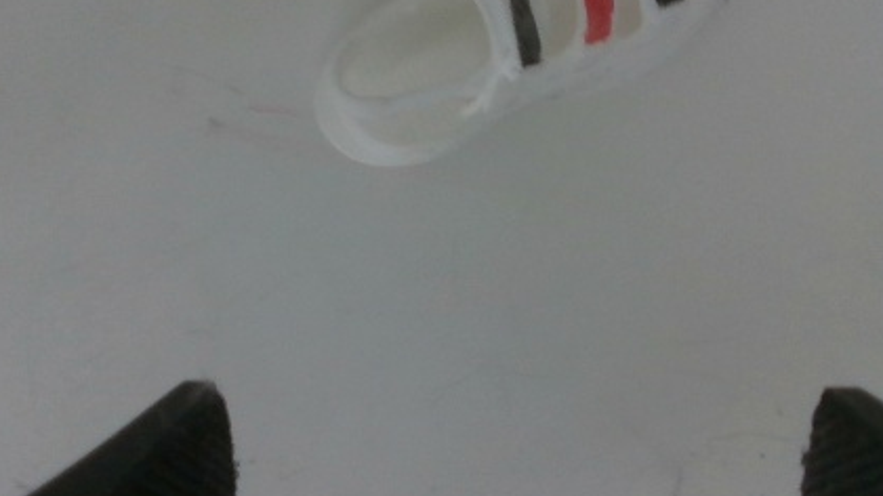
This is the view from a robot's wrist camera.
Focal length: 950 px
The axial distance from the jaws to the shoe at pixel (516,11) is 5.8 inches.
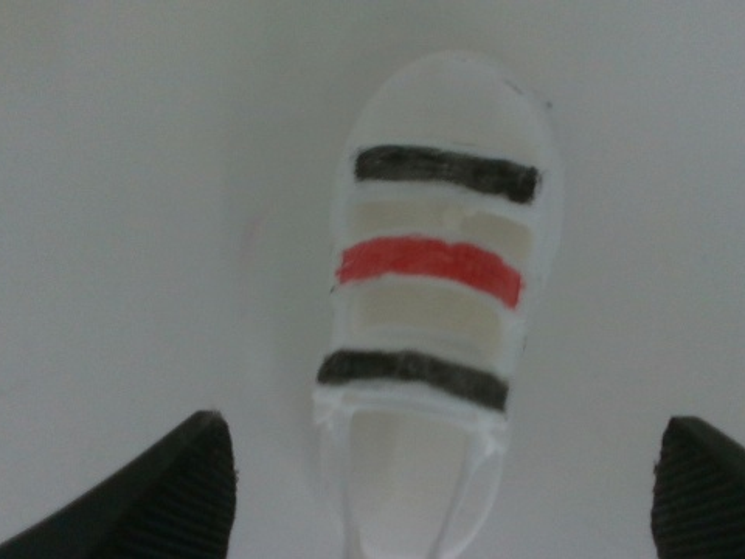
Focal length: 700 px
The axial distance from the jaws to the shoe is 1.5 inches.
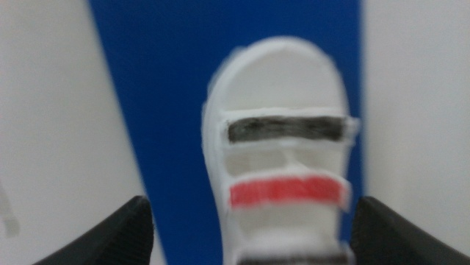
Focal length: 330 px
The axial distance from the jaws to the shoe is 1.5 inches.
